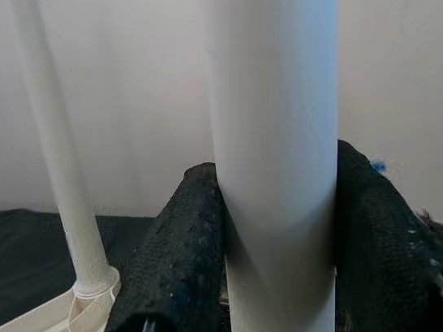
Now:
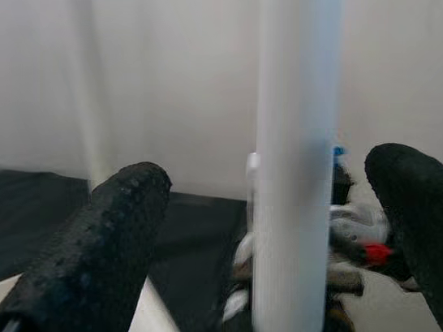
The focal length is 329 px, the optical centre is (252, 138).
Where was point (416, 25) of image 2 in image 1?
[390, 24]
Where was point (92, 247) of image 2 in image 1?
on the gripper
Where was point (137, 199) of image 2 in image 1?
on the gripper
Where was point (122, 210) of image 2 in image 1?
on the gripper
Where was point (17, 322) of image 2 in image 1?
on the gripper
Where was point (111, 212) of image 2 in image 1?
on the gripper
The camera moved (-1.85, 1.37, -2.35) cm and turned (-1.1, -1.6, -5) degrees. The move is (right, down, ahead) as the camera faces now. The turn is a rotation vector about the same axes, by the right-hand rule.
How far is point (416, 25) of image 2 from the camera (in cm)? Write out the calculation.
Same point in image 1: (390, 24)
Lens distortion: small
Without the rotation = (390, 24) rotated by (1.1, 1.6, 5) degrees = (412, 29)
Parallax in x = 412 − 416 = -4 px, too small to triangulate
Depth by eye ≈ 52.1 cm
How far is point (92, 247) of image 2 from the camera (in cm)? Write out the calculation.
Same point in image 1: it moves with the camera, so can't triangulate
Depth by eye ≈ 5.9 cm
